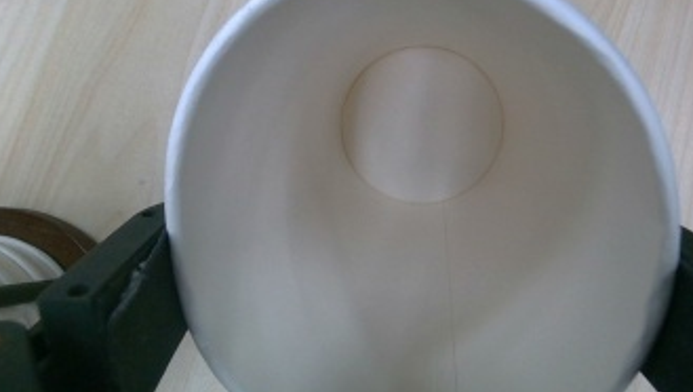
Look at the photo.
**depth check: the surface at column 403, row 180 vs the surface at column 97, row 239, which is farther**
the surface at column 97, row 239

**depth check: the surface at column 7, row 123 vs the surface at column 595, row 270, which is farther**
the surface at column 7, row 123

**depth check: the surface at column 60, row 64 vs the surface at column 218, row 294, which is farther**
the surface at column 60, row 64

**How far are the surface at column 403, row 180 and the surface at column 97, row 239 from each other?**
131 mm

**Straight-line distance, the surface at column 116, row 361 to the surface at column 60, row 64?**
182 mm

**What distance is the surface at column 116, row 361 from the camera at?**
64 mm

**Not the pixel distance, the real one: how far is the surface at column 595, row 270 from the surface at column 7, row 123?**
227 mm

